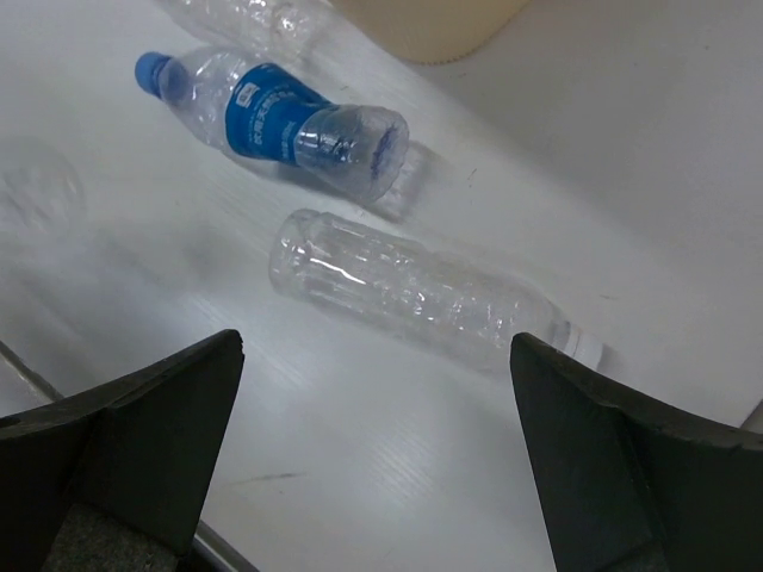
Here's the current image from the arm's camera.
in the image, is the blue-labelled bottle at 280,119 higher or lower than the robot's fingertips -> higher
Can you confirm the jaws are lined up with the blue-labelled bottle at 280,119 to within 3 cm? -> no
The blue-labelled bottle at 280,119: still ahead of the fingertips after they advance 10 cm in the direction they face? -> yes
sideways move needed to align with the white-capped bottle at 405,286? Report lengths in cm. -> right by 1.5
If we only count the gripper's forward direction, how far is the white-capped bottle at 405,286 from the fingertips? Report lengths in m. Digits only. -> 0.133
